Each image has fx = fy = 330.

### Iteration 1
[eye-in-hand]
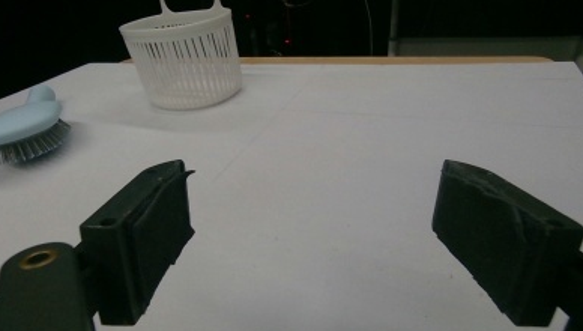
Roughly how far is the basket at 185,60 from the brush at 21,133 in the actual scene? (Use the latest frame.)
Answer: 16.6 centimetres

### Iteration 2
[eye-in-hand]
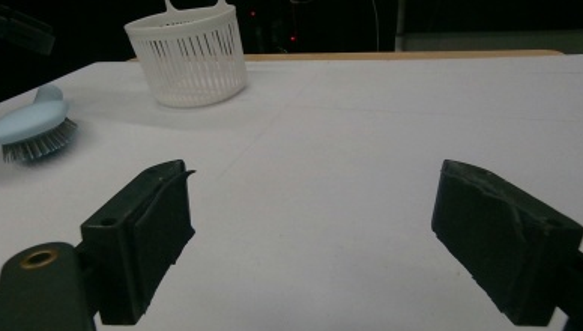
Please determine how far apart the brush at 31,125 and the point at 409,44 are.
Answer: 163.1 centimetres
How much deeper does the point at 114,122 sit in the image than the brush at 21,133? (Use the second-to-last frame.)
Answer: 9.6 centimetres
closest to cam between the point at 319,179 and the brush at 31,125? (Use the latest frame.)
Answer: The point at 319,179
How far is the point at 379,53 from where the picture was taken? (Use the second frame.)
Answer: 52.0 centimetres
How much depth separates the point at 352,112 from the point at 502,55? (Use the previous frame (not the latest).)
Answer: 112.4 centimetres
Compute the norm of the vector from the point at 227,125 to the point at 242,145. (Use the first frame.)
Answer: 4.9 centimetres
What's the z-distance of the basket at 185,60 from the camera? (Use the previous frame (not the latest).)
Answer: 34.9 centimetres
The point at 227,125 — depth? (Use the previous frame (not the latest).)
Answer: 34.0 centimetres
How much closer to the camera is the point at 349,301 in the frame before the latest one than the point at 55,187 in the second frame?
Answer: 12.0 centimetres
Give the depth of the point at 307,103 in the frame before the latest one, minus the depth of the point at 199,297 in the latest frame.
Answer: 19.2 centimetres
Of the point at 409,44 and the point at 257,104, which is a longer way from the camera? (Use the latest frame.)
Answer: The point at 409,44
